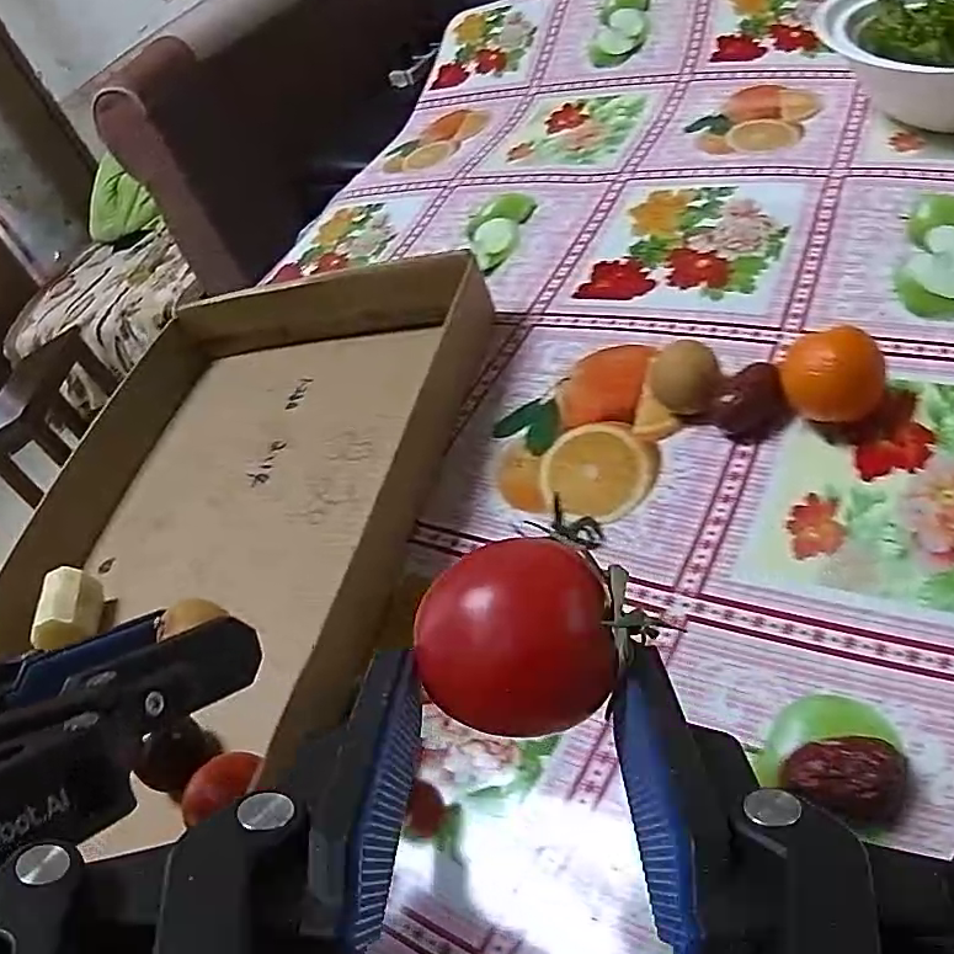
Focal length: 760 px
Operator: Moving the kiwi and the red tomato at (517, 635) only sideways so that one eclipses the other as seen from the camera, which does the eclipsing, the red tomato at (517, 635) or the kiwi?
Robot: the red tomato
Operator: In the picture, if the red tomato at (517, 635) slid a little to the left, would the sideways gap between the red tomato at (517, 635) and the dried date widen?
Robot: yes
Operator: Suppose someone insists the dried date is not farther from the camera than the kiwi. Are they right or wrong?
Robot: right
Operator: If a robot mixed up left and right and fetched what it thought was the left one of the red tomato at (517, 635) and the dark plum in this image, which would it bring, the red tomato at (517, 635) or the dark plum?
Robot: the dark plum
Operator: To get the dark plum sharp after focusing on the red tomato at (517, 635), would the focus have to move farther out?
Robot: yes
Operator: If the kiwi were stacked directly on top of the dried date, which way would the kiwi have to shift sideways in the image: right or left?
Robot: right
